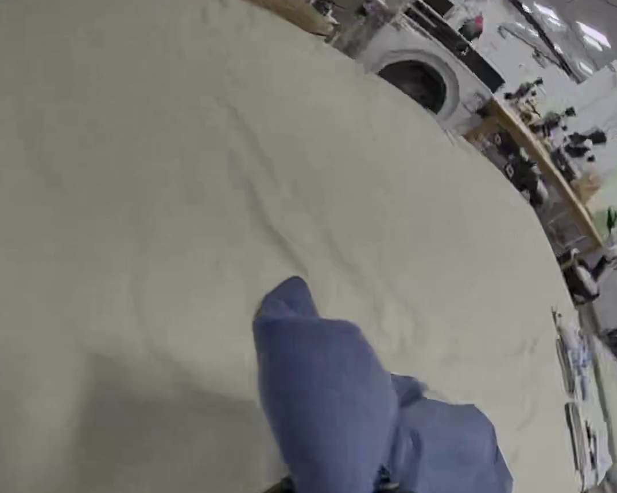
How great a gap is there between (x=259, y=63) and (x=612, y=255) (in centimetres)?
448.1

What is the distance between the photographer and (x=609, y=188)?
369.6 cm

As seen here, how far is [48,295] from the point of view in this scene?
0.620 ft

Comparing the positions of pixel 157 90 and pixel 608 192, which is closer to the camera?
pixel 157 90

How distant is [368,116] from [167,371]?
629mm

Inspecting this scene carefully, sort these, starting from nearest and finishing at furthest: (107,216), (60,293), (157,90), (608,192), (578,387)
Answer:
(60,293) → (107,216) → (157,90) → (578,387) → (608,192)

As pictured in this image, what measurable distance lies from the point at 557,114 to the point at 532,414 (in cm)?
580.2

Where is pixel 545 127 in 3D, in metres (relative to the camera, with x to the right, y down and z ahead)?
(3.775, -2.200, 4.321)

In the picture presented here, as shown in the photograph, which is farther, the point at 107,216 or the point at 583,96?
the point at 583,96

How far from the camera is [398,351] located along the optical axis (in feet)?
1.090

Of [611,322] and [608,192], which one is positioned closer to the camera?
[611,322]

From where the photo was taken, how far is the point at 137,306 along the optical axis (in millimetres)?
222

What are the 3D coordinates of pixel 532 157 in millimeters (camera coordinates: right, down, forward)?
(1162, -539, 1455)

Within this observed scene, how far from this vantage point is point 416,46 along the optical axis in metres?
1.197

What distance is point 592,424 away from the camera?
0.552m

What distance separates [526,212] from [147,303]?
133.0 cm

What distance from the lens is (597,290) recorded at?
119.81 inches

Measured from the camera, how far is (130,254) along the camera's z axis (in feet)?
0.793

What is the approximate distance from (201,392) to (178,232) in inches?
5.47

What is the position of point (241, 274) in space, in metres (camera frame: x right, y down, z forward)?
(-0.059, 0.023, 0.286)

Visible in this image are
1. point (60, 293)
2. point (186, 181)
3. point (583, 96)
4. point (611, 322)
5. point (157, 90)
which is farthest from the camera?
point (583, 96)

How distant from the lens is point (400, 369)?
0.320 m

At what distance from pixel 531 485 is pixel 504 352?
23.0cm
